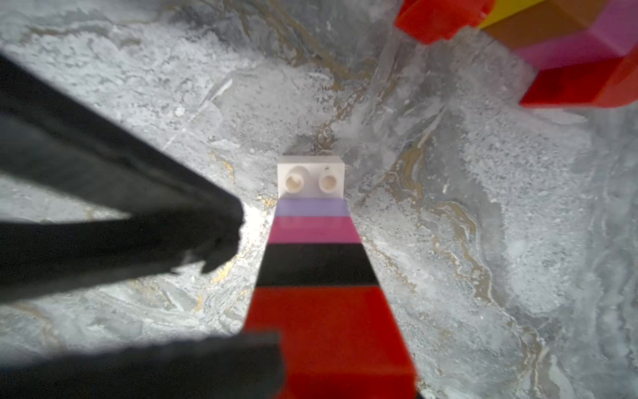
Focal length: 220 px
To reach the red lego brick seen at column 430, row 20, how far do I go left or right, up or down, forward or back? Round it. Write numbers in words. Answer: right five centimetres, up eleven centimetres, forward five centimetres
